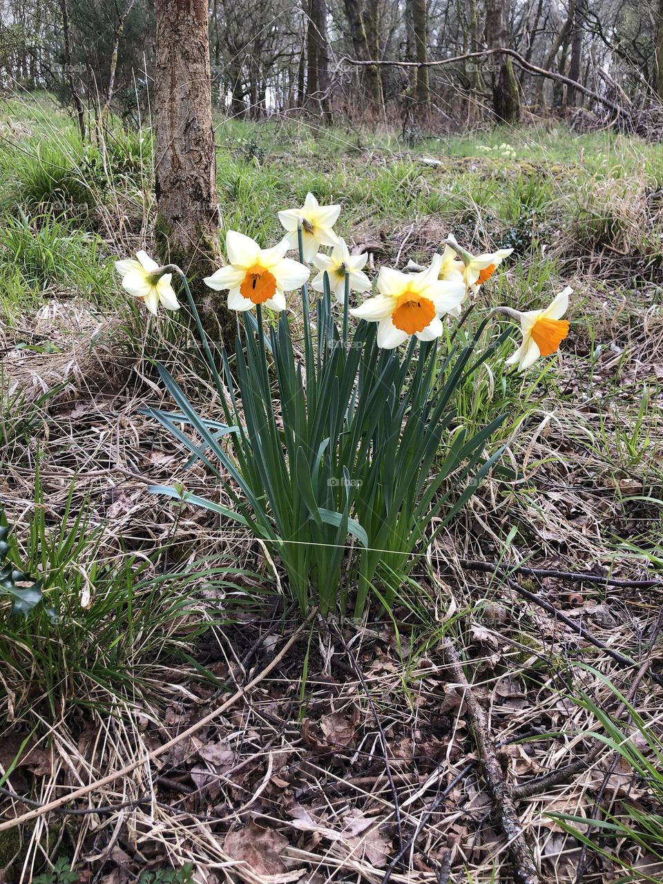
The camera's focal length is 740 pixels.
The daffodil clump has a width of 37.5 cm.
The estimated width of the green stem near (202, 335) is 0.6 cm.
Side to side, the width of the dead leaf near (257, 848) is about 3.2 cm.
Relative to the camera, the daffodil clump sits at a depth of 64.2 cm.
